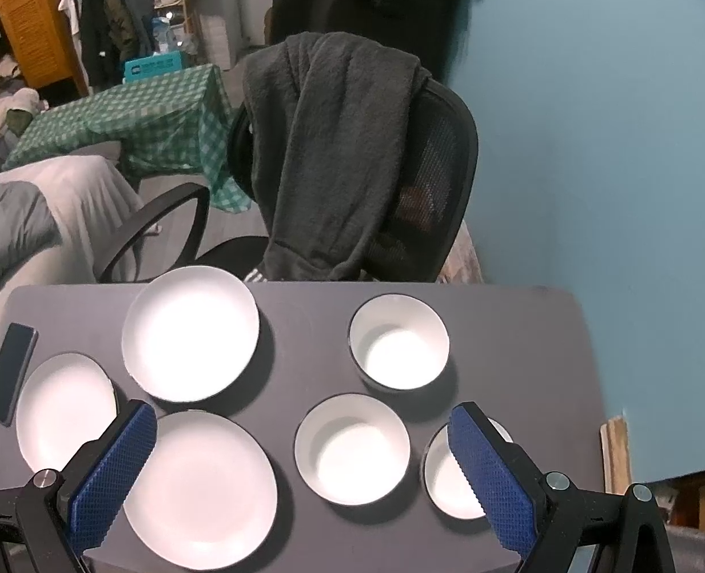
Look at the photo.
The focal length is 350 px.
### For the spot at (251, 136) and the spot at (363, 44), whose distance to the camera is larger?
The spot at (251, 136).

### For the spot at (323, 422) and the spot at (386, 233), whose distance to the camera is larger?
The spot at (386, 233).

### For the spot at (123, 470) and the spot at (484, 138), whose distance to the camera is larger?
The spot at (484, 138).

